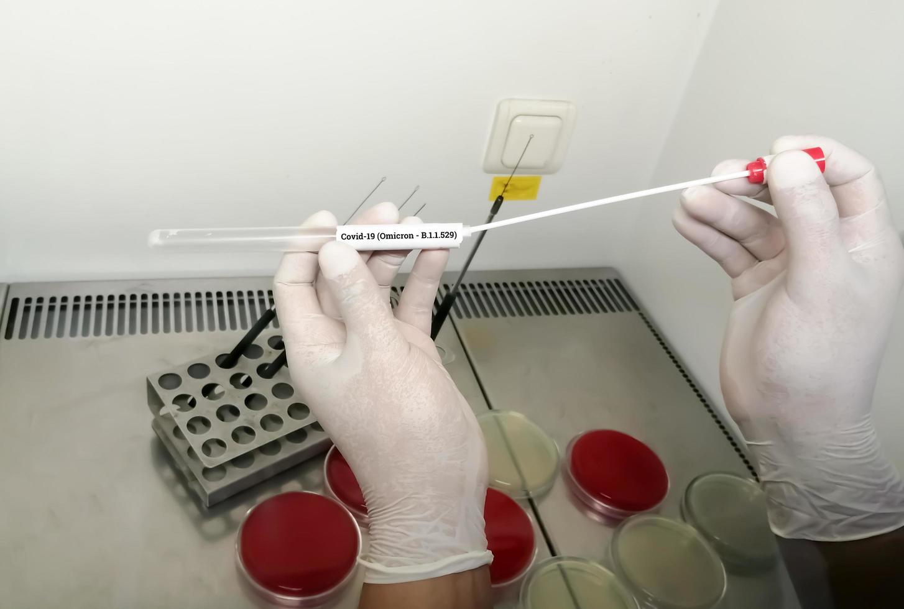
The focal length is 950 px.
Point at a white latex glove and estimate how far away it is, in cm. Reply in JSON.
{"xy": [386, 401], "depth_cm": 51.4}
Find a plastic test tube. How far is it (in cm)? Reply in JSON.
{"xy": [314, 238], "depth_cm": 52.7}
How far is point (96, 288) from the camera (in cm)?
69.7
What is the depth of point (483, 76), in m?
0.691
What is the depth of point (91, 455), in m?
0.592
